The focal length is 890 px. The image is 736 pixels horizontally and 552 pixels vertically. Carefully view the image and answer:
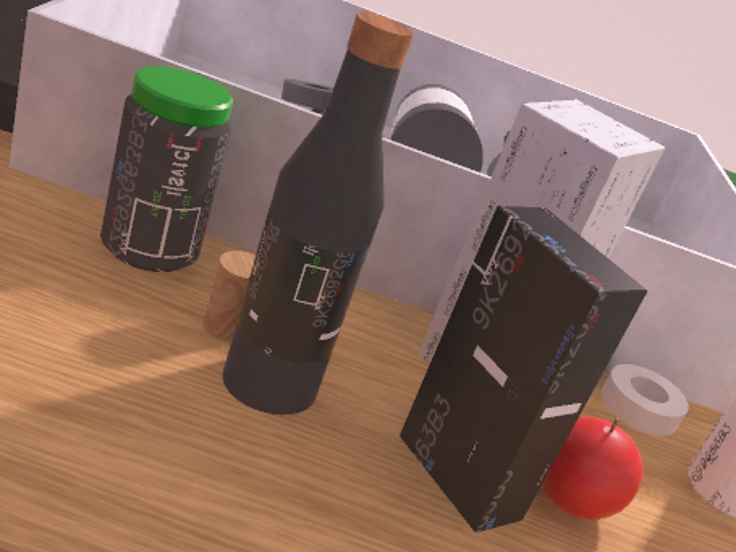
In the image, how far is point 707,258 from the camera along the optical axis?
654 mm

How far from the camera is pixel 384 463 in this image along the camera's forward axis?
0.524 metres

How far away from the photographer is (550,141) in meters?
0.544

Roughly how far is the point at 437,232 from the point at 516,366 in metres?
0.224

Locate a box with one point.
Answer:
(516,363)

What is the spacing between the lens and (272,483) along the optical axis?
0.481 metres

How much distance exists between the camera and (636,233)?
65.3cm

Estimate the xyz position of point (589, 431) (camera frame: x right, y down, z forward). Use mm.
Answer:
(132, 92, 517)

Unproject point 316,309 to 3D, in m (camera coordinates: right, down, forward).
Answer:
(-0.028, 0.019, 0.499)

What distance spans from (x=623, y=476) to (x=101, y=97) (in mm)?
446

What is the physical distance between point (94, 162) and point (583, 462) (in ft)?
1.375

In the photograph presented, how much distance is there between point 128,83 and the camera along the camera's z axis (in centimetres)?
65.2

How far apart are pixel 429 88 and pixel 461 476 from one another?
44.6cm

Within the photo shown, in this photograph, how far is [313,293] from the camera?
493 mm

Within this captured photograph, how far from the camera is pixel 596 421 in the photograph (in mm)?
527
